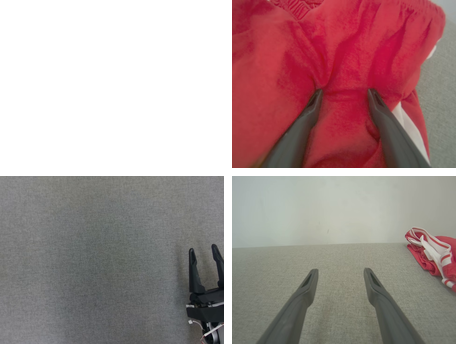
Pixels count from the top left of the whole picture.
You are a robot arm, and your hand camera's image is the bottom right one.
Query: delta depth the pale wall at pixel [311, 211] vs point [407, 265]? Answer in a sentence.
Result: The range offset of the pale wall at pixel [311, 211] beyond point [407, 265] is 259 mm.
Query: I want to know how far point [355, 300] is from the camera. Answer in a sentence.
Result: Point [355, 300] is at a depth of 147 mm.
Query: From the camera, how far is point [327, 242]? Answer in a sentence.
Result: The camera sees point [327, 242] at a depth of 521 mm.
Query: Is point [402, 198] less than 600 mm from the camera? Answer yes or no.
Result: Yes.
